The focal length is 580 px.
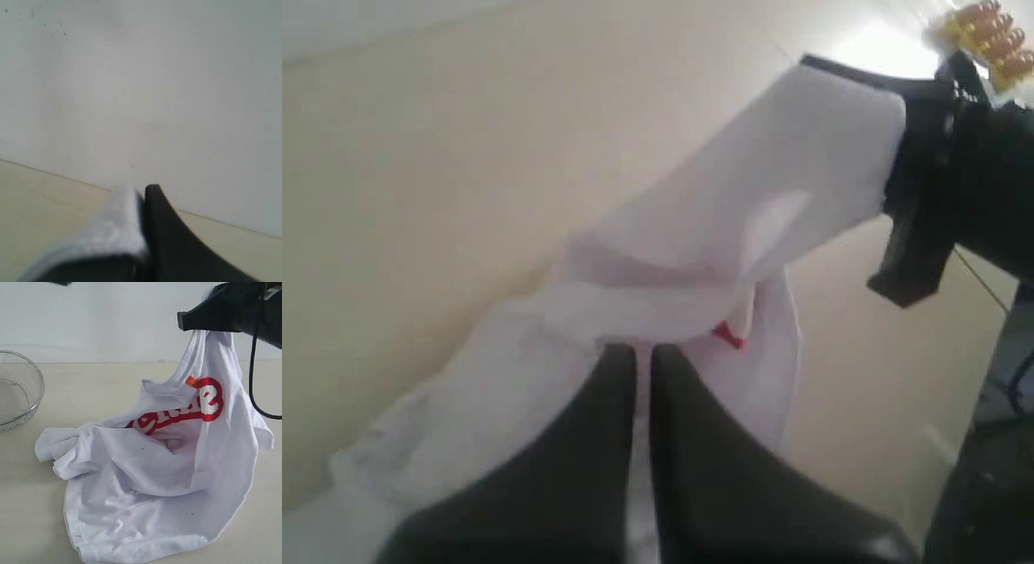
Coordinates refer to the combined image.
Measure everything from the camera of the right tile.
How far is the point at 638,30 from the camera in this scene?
2.272 ft

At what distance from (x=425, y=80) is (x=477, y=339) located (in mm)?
247

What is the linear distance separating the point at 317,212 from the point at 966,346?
0.723 meters

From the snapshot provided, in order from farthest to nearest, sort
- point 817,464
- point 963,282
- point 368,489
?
1. point 963,282
2. point 817,464
3. point 368,489

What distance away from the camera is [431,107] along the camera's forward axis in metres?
0.508

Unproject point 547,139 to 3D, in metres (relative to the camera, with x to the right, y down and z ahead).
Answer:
(-0.104, -0.111, 0.552)

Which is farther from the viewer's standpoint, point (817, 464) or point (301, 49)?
point (817, 464)

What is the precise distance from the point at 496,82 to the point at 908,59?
0.768 m

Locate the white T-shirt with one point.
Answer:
[752,224]

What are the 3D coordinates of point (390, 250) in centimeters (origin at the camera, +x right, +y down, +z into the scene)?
(-19.8, -0.4, 43.5)

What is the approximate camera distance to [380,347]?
40.1cm

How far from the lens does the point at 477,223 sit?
47.8 cm

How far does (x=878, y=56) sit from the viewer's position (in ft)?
3.167

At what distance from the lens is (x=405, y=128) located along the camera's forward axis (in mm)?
488

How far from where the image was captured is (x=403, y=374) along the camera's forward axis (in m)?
0.400

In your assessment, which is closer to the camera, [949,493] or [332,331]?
[332,331]

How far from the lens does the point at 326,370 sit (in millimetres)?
380

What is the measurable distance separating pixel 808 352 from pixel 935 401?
0.182 meters
